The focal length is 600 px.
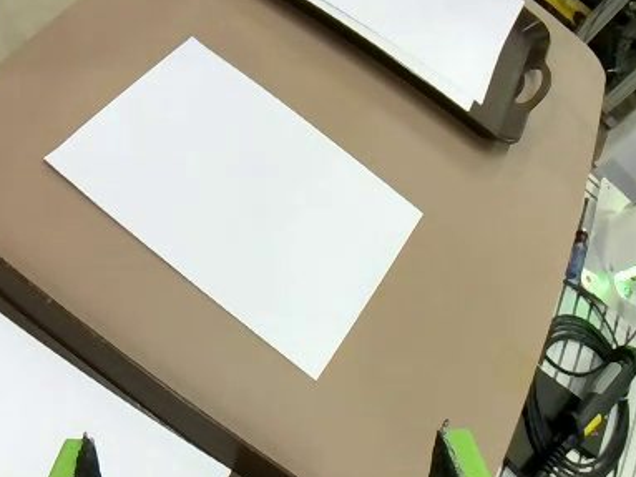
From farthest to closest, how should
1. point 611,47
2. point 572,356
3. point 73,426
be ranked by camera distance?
point 611,47
point 572,356
point 73,426

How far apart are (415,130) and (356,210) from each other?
0.14 meters

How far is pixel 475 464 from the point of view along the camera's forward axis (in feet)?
0.41

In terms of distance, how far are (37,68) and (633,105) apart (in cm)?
246.3

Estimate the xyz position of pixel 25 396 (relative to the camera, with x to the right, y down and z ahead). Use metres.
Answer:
(-0.210, 0.114, 0.386)

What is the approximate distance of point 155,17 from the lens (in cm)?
57.7

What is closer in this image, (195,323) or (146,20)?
(195,323)

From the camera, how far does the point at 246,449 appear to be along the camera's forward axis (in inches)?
16.32

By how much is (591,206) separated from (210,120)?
2.165 ft

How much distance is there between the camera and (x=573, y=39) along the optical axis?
0.88m

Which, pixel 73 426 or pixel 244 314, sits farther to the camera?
pixel 244 314

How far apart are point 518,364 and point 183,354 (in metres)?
0.33

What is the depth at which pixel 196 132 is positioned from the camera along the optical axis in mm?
537

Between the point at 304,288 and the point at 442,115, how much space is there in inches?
11.26

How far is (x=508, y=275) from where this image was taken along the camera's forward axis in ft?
2.00

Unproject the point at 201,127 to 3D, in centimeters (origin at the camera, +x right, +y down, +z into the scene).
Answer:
(-10.6, -10.4, 54.1)

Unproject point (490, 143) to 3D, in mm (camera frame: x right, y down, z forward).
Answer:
(204, -111, 682)

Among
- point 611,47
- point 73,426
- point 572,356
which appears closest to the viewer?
point 73,426

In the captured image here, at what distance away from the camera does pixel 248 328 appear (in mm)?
480

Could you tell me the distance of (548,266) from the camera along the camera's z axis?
0.64m

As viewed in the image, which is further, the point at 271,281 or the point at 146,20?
the point at 146,20

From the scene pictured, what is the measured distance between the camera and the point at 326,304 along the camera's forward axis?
20.30 inches

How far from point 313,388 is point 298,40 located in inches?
14.68
